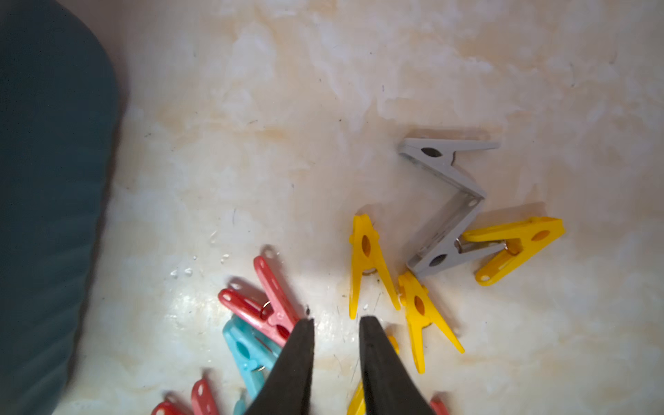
What's the depth to the point at [173, 258]? No need to be exact.
Answer: 14 centimeters.
In this picture, how far from the camera is the point at [230, 387]? No need to be exact.
Answer: 14 centimeters.
How far apart are the point at [280, 390] and the point at [173, 258] in real space, point to point? No need to be exact.
Answer: 11 centimeters.
Compared to the point at [280, 390], how much farther from the lens is the point at [560, 141]? No need to be exact.
Answer: 8 centimeters.
What's the range from the camera to the point at [116, 317]? No need to be exact.
Answer: 14 centimeters.
